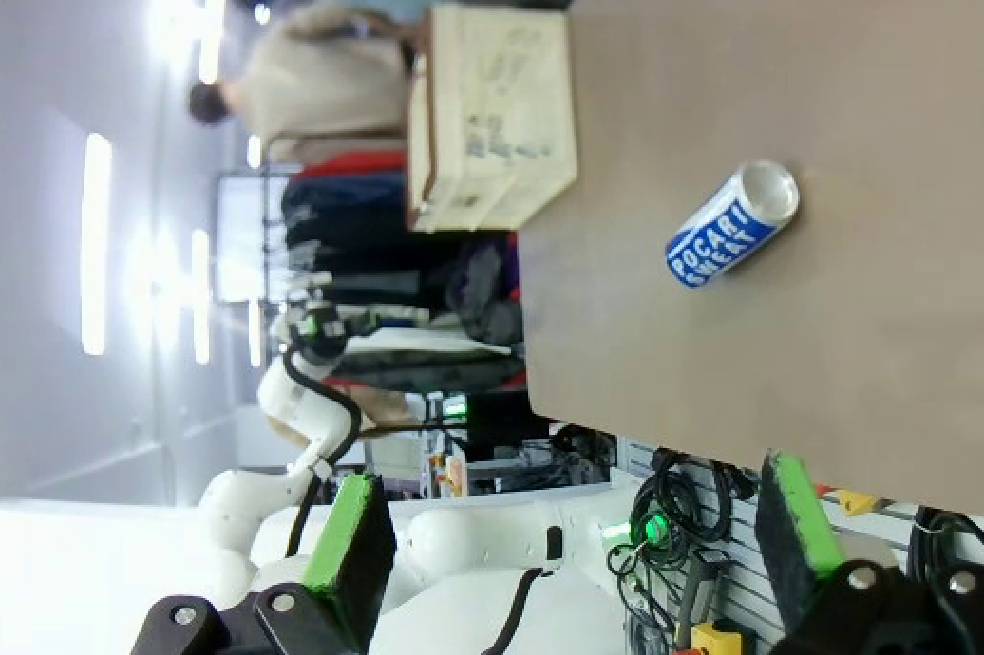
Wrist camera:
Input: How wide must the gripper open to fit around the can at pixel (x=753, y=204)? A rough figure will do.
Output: Around 51 mm.
